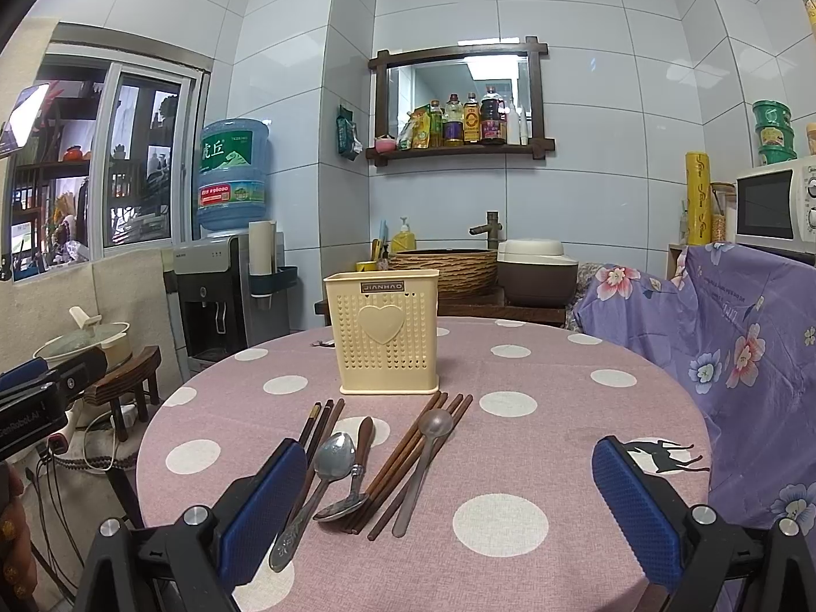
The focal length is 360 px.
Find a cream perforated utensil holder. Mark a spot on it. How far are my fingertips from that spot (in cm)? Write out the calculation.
Where the fingertips would meet: pixel (451, 436), depth ≈ 12.9 cm
Cream perforated utensil holder: pixel (386, 336), depth ≈ 43.6 cm
Ahead = object depth − fingertip depth = 43.6 − 12.9 = 30.7 cm
Right of the fingertips ≈ -7.8 cm
Down from the fingertips ≈ -3.9 cm
Straight-line distance = √(ahead² + right² + down²) = √(30.7² + (-7.8)² + (-3.9)²) = 31.9 cm
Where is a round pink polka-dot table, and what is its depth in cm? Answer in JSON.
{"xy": [506, 544], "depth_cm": 21.6}
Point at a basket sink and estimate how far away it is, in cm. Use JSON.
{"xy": [448, 266], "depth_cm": 103.6}
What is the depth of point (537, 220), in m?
1.333
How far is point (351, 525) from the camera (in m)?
0.232
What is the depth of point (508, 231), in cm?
137.1
